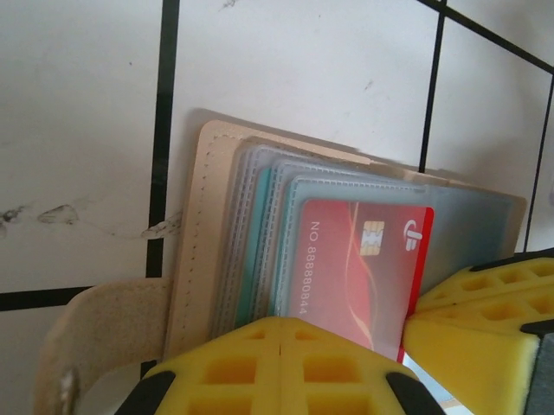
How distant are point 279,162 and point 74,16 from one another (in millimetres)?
54

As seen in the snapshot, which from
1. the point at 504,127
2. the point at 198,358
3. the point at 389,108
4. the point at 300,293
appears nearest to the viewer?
the point at 198,358

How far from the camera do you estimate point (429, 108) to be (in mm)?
131

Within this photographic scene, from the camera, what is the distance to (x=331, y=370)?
72 millimetres

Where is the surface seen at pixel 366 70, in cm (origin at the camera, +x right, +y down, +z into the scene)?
(3.0, -4.6, 11.2)

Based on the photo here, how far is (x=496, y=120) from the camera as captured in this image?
157mm

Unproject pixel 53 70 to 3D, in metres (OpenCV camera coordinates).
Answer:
(-0.045, -0.029, 0.069)

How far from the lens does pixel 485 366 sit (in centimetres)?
9.9

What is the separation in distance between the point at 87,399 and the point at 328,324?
0.07m

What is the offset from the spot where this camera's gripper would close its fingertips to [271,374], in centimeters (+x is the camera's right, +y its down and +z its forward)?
(-0.2, -0.4, -3.1)

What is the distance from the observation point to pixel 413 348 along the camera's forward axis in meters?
0.12

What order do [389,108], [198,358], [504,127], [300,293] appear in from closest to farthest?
[198,358]
[300,293]
[389,108]
[504,127]

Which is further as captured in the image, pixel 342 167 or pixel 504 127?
pixel 504 127

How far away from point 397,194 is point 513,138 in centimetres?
10.2

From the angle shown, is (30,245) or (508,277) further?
(508,277)

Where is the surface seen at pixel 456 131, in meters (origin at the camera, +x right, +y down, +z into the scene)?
(0.076, -0.032, 0.142)

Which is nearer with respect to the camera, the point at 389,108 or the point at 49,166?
the point at 49,166

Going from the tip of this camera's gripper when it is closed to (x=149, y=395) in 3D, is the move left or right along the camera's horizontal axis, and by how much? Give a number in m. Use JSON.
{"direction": "left", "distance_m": 0.023}

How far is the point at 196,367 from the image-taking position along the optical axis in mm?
66

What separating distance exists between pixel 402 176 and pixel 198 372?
9.7 cm

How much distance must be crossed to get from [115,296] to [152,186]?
0.03 meters

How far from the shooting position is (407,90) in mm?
124

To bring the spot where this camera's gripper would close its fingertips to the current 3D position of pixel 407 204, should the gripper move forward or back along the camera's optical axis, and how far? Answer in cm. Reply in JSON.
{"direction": "forward", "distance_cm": 1.8}

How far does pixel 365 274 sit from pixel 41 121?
0.09 meters

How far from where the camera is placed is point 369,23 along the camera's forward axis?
0.11 metres

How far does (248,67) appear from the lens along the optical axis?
3.58 inches

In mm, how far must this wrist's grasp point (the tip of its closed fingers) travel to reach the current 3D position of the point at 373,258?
37
